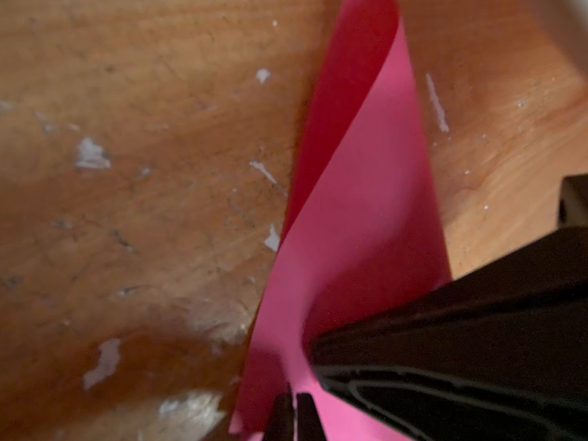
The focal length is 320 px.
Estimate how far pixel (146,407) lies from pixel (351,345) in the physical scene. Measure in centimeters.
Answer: 5.6 cm
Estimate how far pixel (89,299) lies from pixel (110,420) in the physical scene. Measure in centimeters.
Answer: 2.7 cm
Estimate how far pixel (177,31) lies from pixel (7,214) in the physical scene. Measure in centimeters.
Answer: 5.4 cm
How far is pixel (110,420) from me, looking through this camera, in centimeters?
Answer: 7.0 cm
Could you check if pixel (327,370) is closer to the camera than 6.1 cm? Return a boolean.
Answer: false
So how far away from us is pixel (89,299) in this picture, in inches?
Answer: 2.7 in
